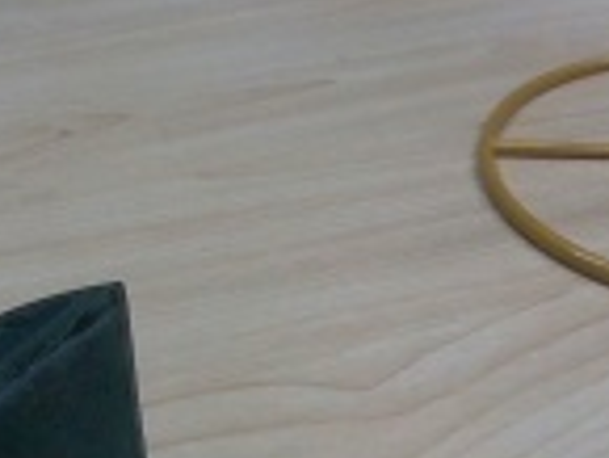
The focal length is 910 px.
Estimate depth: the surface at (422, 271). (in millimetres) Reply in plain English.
The estimated depth of the surface at (422, 271) from the camera is 241 mm.
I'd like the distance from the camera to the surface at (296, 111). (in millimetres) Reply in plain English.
The range from the camera to the surface at (296, 111) is 328 mm.
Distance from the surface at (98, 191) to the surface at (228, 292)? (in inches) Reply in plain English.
Taking depth into account, the surface at (228, 292) and the surface at (98, 191) are 3 in apart.
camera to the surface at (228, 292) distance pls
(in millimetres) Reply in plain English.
The surface at (228, 292) is at a depth of 243 mm.
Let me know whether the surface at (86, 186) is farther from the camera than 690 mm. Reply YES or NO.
NO.
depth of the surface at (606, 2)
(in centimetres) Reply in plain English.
The distance between the lens and the surface at (606, 2) is 39 cm.
